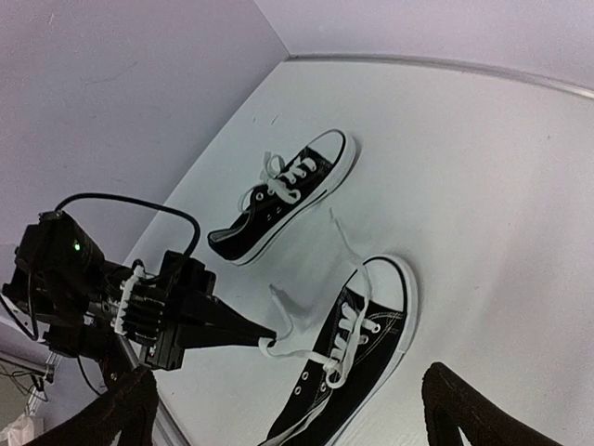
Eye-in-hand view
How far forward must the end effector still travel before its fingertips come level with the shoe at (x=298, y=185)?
355 millimeters.
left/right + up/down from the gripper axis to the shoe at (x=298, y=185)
Right 10 millimeters, down 61 millimeters.
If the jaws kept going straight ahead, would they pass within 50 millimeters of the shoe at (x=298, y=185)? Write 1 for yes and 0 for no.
0
